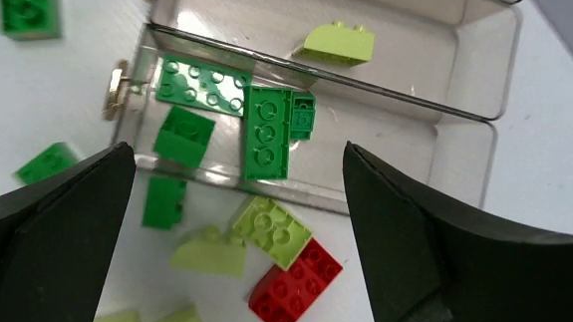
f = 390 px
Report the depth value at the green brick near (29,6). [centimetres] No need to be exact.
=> 25 centimetres
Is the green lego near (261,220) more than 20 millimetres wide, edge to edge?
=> yes
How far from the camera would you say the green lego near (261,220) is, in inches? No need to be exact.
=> 10 inches
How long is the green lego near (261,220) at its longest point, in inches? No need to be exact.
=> 2 inches
